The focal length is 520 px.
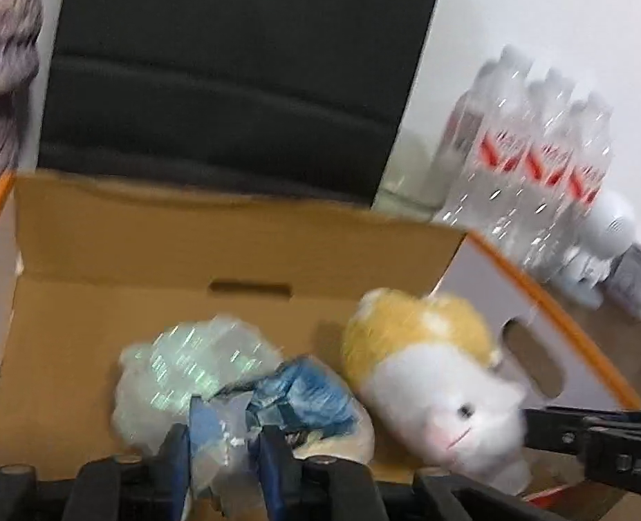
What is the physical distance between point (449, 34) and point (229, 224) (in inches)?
12.49

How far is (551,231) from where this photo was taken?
1.841ft

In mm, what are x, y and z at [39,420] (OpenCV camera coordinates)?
(-127, 73, 203)

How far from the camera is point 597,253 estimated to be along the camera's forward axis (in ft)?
1.881

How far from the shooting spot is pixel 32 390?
0.217 metres

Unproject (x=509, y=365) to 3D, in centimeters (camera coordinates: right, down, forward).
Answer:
(13.5, 6.9, 34.1)

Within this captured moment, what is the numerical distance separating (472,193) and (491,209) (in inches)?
1.30

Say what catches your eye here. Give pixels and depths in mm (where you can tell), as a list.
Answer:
- cardboard box (160, 231): 310 mm
- crinkly clear-and-blue plastic packet (230, 390)

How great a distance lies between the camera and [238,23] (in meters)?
0.331

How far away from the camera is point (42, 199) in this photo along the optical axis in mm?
271

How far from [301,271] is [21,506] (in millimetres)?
291

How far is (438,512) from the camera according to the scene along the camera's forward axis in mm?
80

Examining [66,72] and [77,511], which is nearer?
[77,511]

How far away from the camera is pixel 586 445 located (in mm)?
163

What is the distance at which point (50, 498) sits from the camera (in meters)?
0.079

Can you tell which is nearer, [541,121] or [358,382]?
[358,382]

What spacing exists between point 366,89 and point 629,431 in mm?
289
